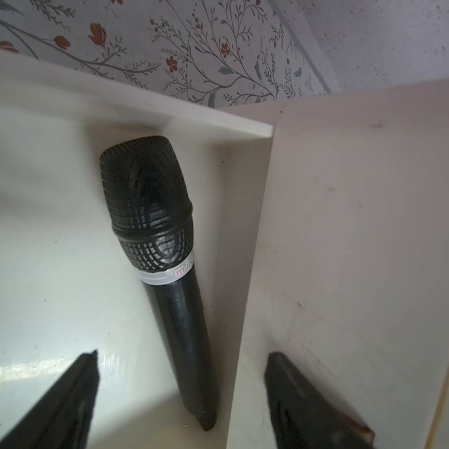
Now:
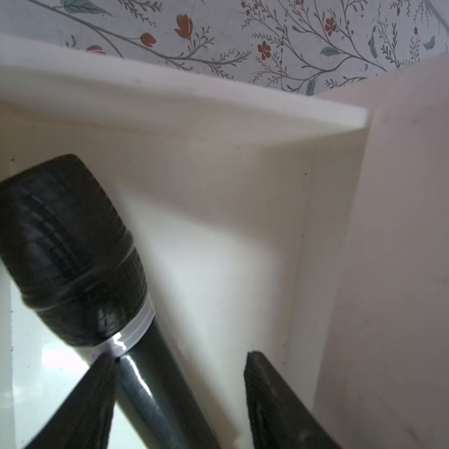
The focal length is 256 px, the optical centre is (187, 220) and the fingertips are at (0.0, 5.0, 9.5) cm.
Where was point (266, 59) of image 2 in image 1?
[173, 71]
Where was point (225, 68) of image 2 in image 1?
[138, 76]
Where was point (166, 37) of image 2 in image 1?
[81, 42]
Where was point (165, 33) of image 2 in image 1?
[79, 38]
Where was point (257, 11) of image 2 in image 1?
[164, 29]
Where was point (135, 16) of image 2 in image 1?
[48, 19]
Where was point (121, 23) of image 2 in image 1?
[33, 23]
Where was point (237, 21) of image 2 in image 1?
[147, 35]
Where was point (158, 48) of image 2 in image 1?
[73, 51]
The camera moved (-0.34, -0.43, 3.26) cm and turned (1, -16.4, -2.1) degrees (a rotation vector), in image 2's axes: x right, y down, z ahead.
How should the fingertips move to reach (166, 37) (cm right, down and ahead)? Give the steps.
Same point in image 1: (81, 42)
Lens distortion: small
With the camera's turn undone = (81, 42) rotated by (-1, 16.4, 2.1) degrees = (166, 58)
Disparity in y = 58 − 37 = 21 px
Pixels from centre = 58 − 220 = -162 px
Depth = (focal length × move down − pixels from centre × move ahead) ÷ disparity = (256 × (-0.43) − (-162) × 3.26) ÷ 21 = (-110.08 − (-528.12)) ÷ 21 = 418.04 ÷ 21 = 19.9 cm
Right of the camera ≈ -1.6 cm
Down from the camera ≈ -13.3 cm
From the fingertips = (right, down, depth) − fingertips = (-1.6, -13.3, 19.9) − (0.0, 5.0, 9.5) = (-1.6, -18.3, 10.4) cm
Between the fingers? no
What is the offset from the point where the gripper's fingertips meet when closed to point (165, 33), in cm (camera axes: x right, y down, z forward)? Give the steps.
Same point in image 1: (79, 38)
Lens distortion: small
With the camera's turn undone = (79, 38) rotated by (-1, 16.4, 2.1) degrees = (165, 55)
Disparity in y = 55 − 33 = 22 px
Pixels from centre = 55 − 220 = -165 px
Depth = (focal length × move down − pixels from centre × move ahead) ÷ disparity = (256 × (-0.43) − (-165) × 3.26) ÷ 22 = (-110.08 − (-537.9)) ÷ 22 = 427.82 ÷ 22 = 19.4 cm
Right of the camera ≈ -1.7 cm
Down from the camera ≈ -13.3 cm
From the fingertips = (right, down, depth) − fingertips = (-1.7, -13.3, 19.4) − (0.0, 5.0, 9.5) = (-1.7, -18.3, 9.9) cm
Between the fingers? no
